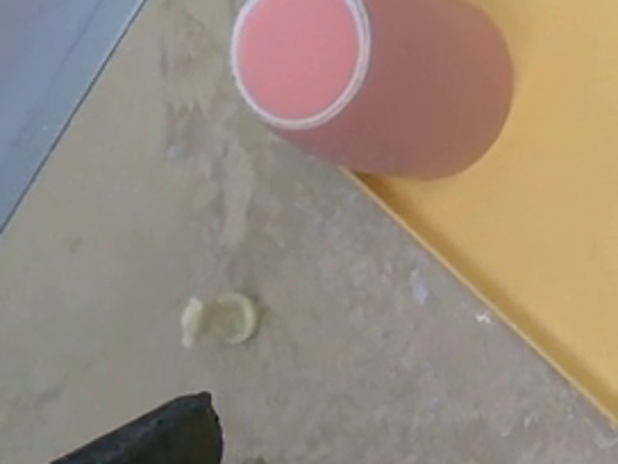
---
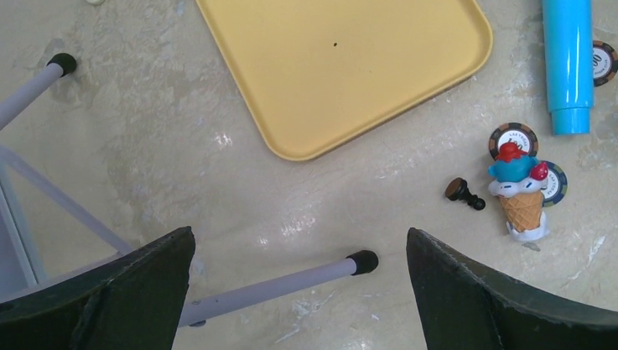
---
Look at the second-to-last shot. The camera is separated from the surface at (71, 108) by 562 millimetres.
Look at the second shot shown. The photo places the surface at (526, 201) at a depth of 271 millimetres.
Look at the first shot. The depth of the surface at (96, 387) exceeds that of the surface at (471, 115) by 151 millimetres.
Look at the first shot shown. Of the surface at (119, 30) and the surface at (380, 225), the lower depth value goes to the surface at (380, 225).
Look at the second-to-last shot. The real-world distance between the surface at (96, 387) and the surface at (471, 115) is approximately 261 millimetres.
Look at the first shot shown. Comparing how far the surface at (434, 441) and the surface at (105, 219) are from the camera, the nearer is the surface at (434, 441).
